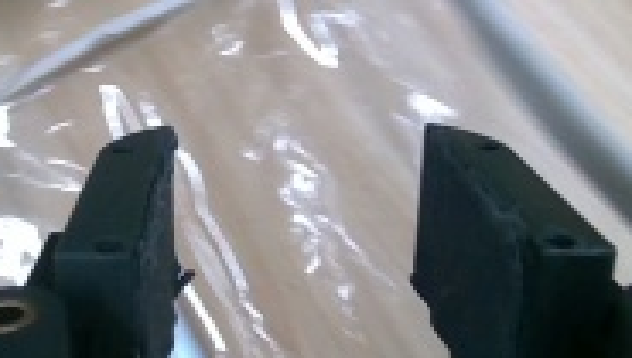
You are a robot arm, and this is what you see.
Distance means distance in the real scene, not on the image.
> what is distance between point <39, 66> and point <541, 288>
Roughly is fine.
About 0.29 m
> Range to point <254, 86>? Roughly is fine.
About 0.33 m
> Let me know the depth of point <39, 66>. Roughly is fine.
About 0.32 m
> Compute the norm of the vector from point <538, 66> to point <616, 90>. Roughly is fine.
About 0.03 m
> Checking: how far is point <589, 151> from my camera right now? Roughly is fine.
About 0.33 m
> Let me know the depth of point <538, 66>. Roughly is fine.
About 0.34 m
> Compare the depth of point <568, 117> and point <541, 288>. Which is farther?
Point <568, 117>
> What's the camera depth reading for point <616, 90>? Roughly is fine.
About 0.34 m
